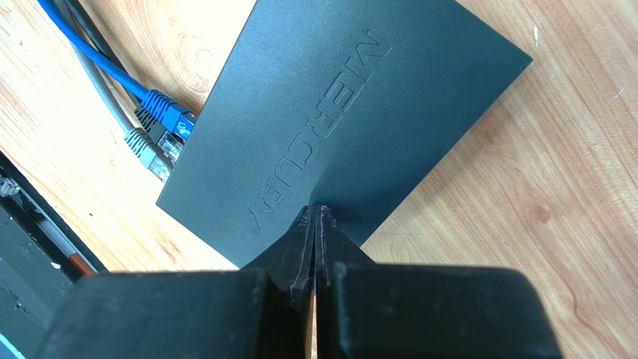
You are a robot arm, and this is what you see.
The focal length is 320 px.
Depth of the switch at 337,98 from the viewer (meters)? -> roughly 0.130 meters
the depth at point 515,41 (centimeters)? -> roughly 13.3 centimeters
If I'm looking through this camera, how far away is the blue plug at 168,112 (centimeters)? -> roughly 16.4 centimeters
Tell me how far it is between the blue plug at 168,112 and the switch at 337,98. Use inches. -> roughly 3.6 inches
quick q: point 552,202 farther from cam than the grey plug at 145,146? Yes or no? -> no
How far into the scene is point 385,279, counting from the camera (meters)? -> roughly 0.034 meters
